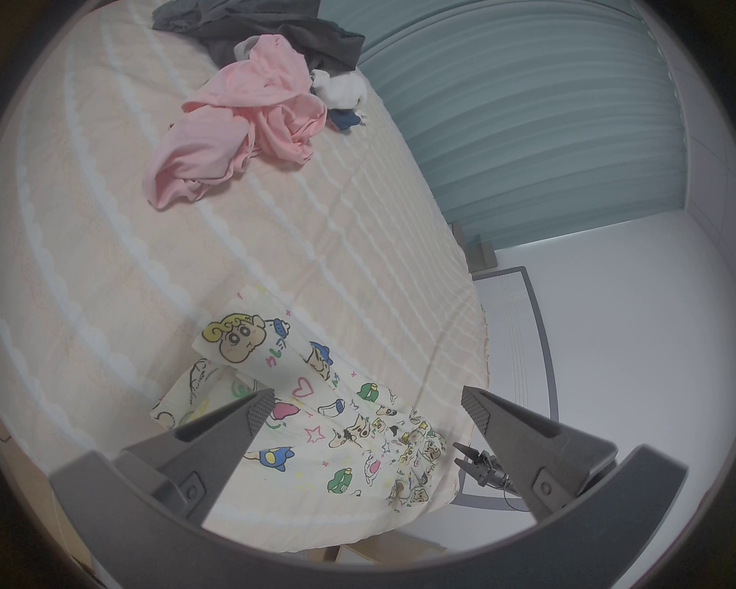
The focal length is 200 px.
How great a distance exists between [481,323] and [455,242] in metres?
0.556

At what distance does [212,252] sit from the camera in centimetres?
16.4

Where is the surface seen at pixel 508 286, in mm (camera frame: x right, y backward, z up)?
(1005, -1231, 56)

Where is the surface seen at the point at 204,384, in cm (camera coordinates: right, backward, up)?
(-12.8, -12.0, -7.0)

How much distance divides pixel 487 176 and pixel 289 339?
5.150ft

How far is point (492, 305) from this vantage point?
47.88 inches

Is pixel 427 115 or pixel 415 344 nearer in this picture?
pixel 415 344

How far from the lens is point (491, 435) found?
0.064m

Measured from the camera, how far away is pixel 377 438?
278 mm

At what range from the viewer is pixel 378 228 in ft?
1.438

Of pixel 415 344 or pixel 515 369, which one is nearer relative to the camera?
pixel 415 344

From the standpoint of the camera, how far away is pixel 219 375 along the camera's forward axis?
0.133m

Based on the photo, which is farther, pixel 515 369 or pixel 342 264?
pixel 515 369

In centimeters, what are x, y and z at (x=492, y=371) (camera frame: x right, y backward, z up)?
(68.5, -94.0, -42.0)

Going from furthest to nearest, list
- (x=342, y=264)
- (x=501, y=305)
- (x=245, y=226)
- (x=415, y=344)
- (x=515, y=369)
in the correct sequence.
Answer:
(x=501, y=305), (x=515, y=369), (x=415, y=344), (x=342, y=264), (x=245, y=226)

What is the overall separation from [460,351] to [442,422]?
0.280m

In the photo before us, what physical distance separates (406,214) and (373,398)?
1.779 ft

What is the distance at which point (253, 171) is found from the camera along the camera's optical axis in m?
0.209

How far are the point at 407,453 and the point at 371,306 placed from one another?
308 millimetres

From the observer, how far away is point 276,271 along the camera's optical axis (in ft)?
0.720

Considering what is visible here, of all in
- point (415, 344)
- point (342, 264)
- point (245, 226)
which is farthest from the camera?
point (415, 344)

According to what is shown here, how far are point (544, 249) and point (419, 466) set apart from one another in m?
1.748

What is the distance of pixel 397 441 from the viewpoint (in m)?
0.316
